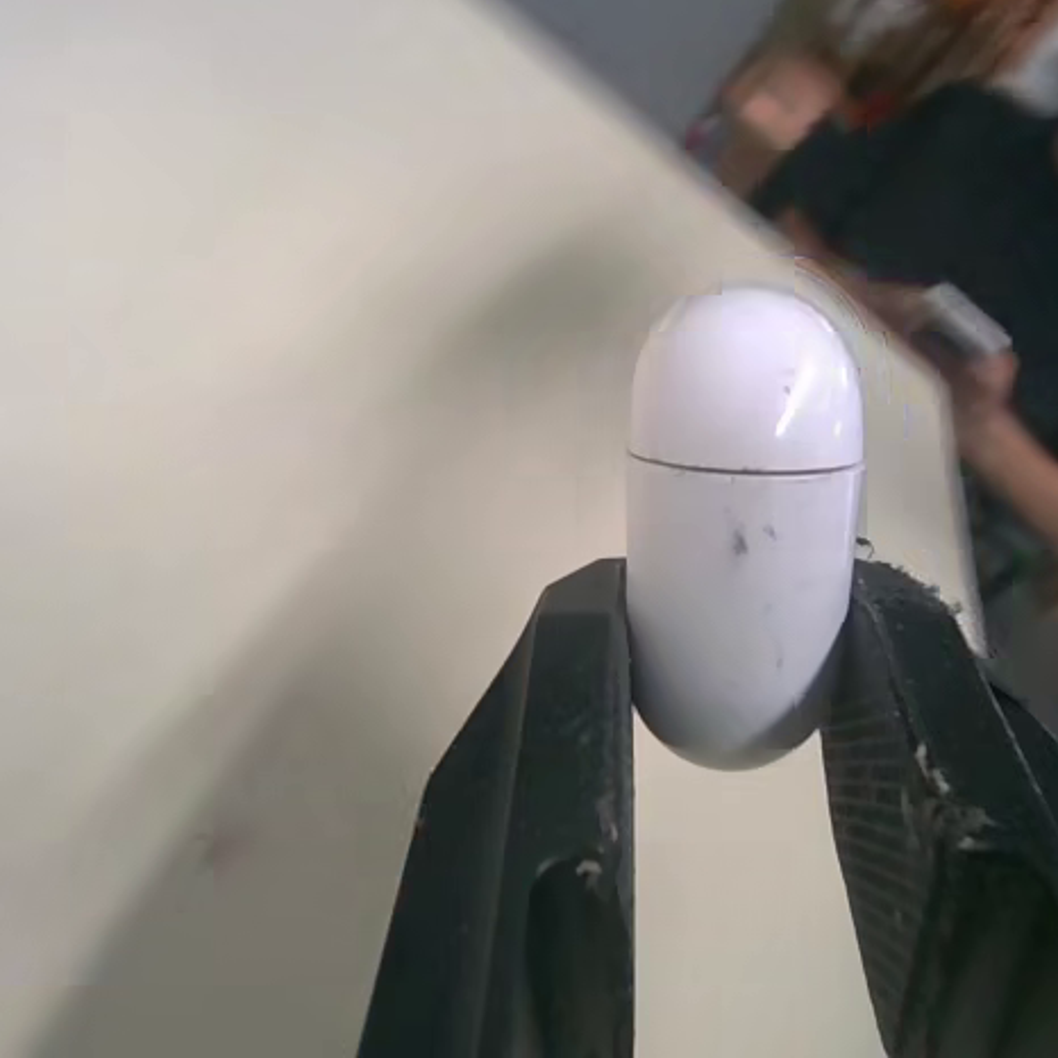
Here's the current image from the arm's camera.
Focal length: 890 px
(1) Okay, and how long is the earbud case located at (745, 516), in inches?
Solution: 1.7 inches
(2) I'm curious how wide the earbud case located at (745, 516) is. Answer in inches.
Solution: 0.8 inches
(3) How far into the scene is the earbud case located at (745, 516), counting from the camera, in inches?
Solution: 2.9 inches
